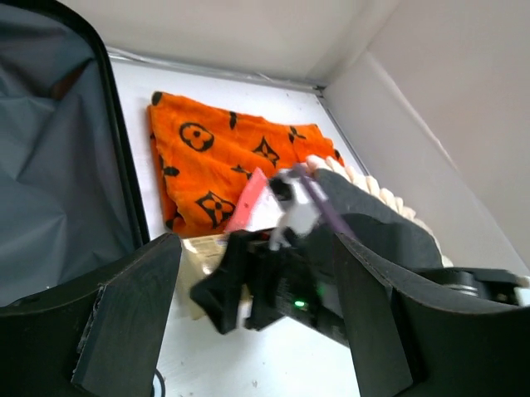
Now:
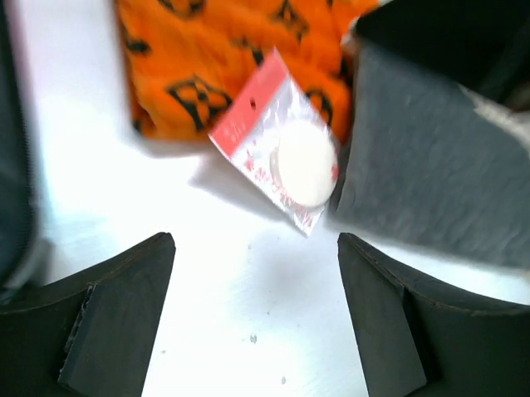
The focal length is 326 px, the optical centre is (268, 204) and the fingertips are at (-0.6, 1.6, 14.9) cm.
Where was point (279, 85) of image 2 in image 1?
[261, 192]
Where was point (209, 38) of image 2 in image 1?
[217, 166]
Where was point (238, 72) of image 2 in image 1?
[238, 188]
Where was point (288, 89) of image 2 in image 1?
[267, 194]
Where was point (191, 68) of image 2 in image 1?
[207, 187]
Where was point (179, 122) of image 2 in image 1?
[203, 223]
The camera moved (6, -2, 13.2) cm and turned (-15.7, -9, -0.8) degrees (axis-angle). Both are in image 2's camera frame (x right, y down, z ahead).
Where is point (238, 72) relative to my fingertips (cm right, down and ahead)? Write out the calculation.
Match in image 1: (238, 188)
Lens distortion: small
With the camera's turn undone = (238, 188) rotated by (15.7, 9, 0.8) degrees = (290, 95)
Disparity in x = 290 − 238 = 52 px
Pixels from centre = 290 − 268 = 22 px
Depth = (focal length × move right − pixels from centre × move ahead) / disparity = (326 × 6 − 22 × 13.2) / 52 = (1956 − 290.4) / 52 = 1665.6 / 52 = 32.0 cm
Right of the camera = (x − centre x) × depth / focal length = (238 − 268) × 32.0 / 326 = -2.9 cm
Down from the camera = (y − centre y) × depth / focal length = (72 − 204) × 32.0 / 326 = -13.0 cm
From the fingertips = (right, down, depth) − fingertips = (-2.9, -13.0, 32.0) − (-0.6, 1.6, 14.9) = (-2.3, -14.6, 17.1) cm
Between the fingers? no
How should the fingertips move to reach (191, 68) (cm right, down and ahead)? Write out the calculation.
Match in image 1: (207, 187)
Lens distortion: small
With the camera's turn undone = (207, 187) rotated by (15.7, 9, 0.8) degrees = (258, 94)
Disparity in x = 258 − 191 = 67 px
Pixels from centre = 258 − 268 = -10 px
Depth = (focal length × move right − pixels from centre × move ahead) / disparity = (326 × 6 − (-10) × 13.2) / 67 = (1956 − (-132)) / 67 = 2088 / 67 = 31.2 cm
Right of the camera = (x − centre x) × depth / focal length = (191 − 268) × 31.2 / 326 = -7.4 cm
Down from the camera = (y − centre y) × depth / focal length = (68 − 204) × 31.2 / 326 = -13.0 cm
From the fingertips = (right, down, depth) − fingertips = (-7.4, -13.0, 31.2) − (-0.6, 1.6, 14.9) = (-6.8, -14.6, 16.3) cm
Between the fingers? no
